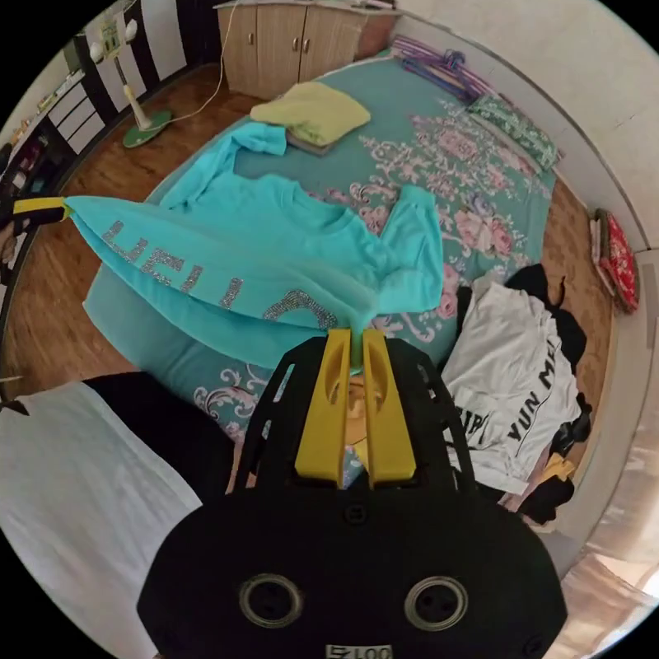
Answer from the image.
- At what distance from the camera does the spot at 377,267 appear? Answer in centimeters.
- 69.6 centimeters
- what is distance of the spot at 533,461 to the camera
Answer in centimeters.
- 60.3 centimeters
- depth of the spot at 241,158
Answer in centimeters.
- 72.1 centimeters
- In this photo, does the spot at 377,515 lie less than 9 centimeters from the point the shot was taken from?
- yep
